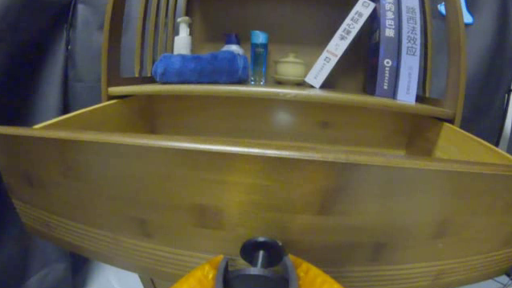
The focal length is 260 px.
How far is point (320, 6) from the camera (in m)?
0.57
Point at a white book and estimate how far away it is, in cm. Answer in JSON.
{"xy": [357, 18], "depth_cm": 41.6}
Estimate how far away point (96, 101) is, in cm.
65.2
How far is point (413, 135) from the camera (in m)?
0.41
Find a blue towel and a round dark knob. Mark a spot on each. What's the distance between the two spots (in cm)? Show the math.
Blue towel: at (221, 66), depth ≈ 43.2 cm
Round dark knob: at (260, 247), depth ≈ 15.0 cm
Offset in the image plane ≈ 26.1 cm
Depth offset = 43.2 - 15.0 = 28.2 cm
Total distance = sqrt(offset in the image plane^2 + depth offset^2) = sqrt(26.1^2 + 28.2^2) = 38.4 cm
